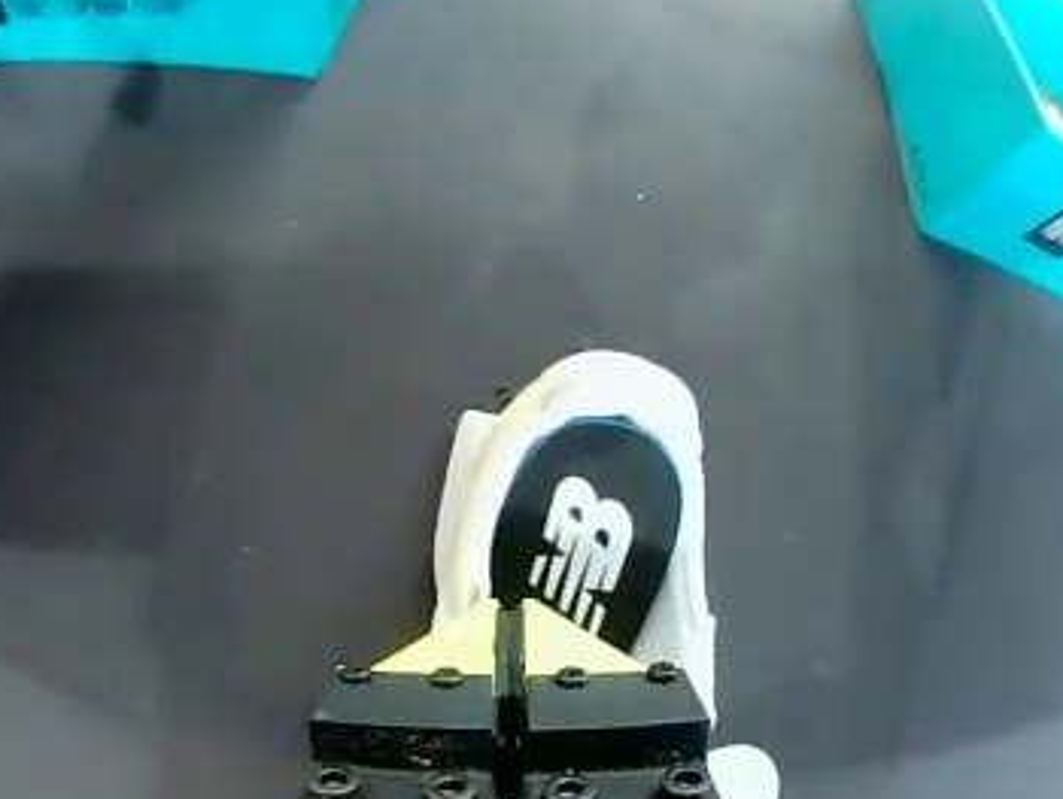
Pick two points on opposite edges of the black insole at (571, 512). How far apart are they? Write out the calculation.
Real span ≈ 5.7 cm
Endpoints: (510, 486), (669, 555)
Apparent span = √((669 - 510)² + (555 - 486)²) = 173 px
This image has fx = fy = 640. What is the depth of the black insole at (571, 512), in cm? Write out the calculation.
Depth = focal length · real span / apparent span = 640 · 5.7 / 173 = 21.1 cm
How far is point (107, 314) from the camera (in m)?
0.279
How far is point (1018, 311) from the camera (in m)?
0.379
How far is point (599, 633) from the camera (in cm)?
21.0
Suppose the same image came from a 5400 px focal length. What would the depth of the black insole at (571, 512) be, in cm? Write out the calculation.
Depth = focal length · real span / apparent span = 5400 · 5.7 / 173 = 177.9 cm
